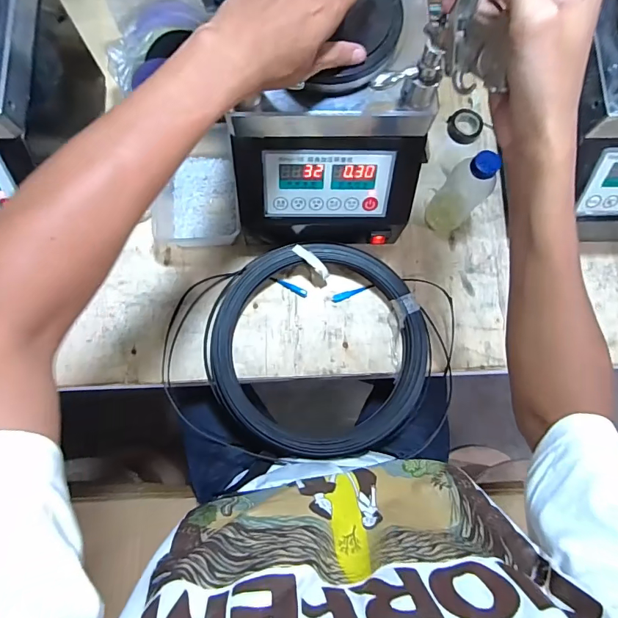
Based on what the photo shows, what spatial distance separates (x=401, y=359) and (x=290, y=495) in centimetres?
32.9

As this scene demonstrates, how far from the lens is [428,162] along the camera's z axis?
2.252 feet

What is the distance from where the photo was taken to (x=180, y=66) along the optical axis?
0.295 m

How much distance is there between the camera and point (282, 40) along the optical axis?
0.324m

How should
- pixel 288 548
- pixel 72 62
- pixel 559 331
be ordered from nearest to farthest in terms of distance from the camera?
1. pixel 288 548
2. pixel 559 331
3. pixel 72 62

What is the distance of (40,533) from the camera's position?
203mm

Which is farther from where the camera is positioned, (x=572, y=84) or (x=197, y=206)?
(x=197, y=206)

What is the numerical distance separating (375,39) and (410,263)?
0.319 metres

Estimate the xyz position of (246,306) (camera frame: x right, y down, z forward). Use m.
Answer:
(-0.093, -0.004, 0.626)

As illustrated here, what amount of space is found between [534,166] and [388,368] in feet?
1.233

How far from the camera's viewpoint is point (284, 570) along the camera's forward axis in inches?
9.46

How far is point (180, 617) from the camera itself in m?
0.216

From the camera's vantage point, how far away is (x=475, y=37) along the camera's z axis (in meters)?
0.299

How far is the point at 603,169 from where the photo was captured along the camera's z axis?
0.503 metres

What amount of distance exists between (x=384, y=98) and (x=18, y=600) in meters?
0.470

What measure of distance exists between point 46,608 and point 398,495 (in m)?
0.284

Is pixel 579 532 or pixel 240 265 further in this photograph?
pixel 240 265

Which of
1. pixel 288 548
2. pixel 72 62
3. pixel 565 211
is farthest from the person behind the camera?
pixel 72 62

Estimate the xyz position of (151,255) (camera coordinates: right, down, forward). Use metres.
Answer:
(-0.237, -0.081, 0.637)

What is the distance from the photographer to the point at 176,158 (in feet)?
0.983

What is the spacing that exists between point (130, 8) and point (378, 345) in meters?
0.593

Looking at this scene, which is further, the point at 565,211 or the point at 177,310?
the point at 177,310

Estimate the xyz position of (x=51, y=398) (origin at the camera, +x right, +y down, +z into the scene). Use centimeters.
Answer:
(-15.3, 5.3, 25.1)
